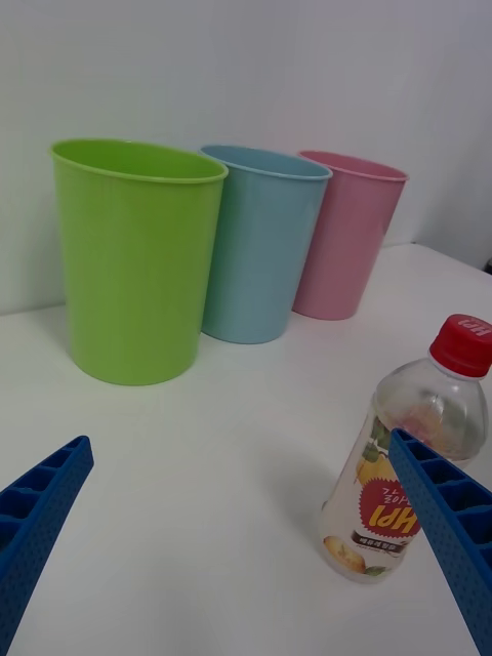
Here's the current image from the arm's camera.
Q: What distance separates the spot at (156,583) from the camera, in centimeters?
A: approx. 27.3 cm
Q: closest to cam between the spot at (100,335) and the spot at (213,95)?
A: the spot at (100,335)
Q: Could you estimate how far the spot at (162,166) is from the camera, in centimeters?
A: approx. 46.1 cm
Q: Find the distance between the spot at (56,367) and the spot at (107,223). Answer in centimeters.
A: approx. 19.3 cm
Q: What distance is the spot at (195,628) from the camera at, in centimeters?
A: approx. 25.4 cm
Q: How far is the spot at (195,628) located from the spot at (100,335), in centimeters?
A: approx. 26.5 cm
